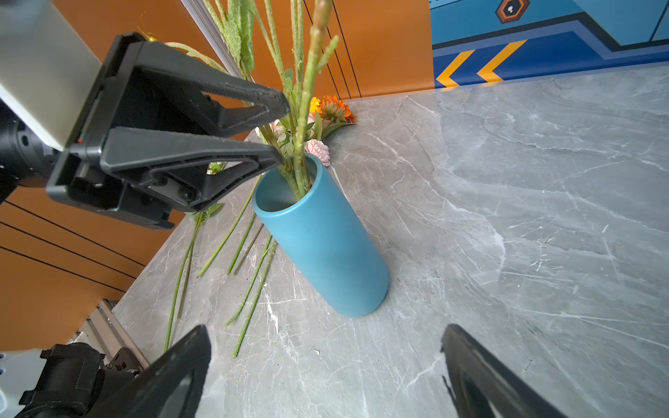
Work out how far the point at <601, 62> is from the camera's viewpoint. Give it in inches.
16
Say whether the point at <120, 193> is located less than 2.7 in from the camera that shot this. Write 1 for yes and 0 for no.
0
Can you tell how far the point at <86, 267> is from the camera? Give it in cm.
57
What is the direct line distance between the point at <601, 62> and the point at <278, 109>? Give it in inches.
24
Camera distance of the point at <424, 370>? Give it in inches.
10
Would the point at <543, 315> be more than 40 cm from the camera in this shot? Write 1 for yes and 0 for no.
0
